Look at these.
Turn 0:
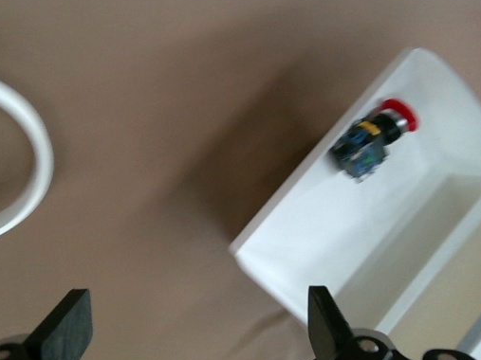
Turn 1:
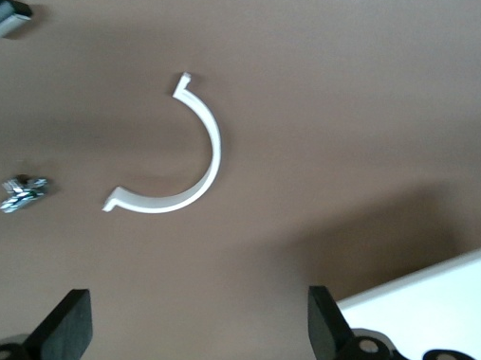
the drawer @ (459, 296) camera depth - 35.2 cm
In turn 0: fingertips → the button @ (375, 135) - 21.7 cm
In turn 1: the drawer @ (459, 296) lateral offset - right by 23.7 cm
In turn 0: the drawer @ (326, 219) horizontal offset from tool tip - right by 11.3 cm
